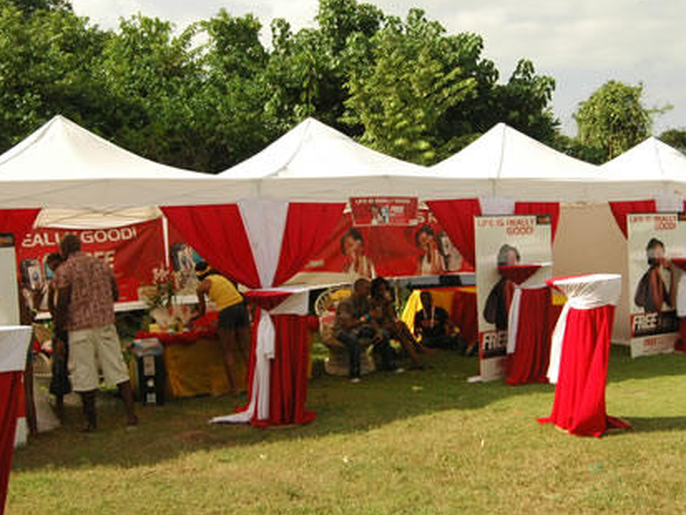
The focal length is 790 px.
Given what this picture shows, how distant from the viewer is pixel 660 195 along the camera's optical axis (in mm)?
10459

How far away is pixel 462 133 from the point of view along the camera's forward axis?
19.5 m

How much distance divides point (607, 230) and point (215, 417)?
6.27 meters

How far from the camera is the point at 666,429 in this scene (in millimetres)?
5849

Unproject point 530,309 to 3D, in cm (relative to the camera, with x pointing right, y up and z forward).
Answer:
(193, -54, 805)

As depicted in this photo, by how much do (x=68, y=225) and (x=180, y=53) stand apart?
1131 cm

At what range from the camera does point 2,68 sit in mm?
13833

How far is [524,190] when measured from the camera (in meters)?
9.51

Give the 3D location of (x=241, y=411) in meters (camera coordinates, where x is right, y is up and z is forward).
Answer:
(-0.91, -1.38, 7.06)

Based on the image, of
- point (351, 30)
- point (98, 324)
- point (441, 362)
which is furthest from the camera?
point (351, 30)

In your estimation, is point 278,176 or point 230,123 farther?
point 230,123

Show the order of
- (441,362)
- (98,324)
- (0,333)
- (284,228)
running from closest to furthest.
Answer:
(0,333) < (98,324) < (284,228) < (441,362)

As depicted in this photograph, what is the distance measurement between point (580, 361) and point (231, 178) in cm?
379

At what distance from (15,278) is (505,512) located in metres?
4.12

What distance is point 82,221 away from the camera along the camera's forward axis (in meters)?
10.5

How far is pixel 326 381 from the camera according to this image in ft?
28.1

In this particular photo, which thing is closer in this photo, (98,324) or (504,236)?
(98,324)

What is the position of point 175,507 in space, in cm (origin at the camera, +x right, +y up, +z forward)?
(-97, -144, 455)

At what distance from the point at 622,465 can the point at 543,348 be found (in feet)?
10.3

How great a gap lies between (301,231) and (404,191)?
1.50 metres

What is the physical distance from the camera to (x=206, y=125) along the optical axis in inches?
647

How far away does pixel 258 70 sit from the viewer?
67.0 feet

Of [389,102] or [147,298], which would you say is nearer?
[147,298]
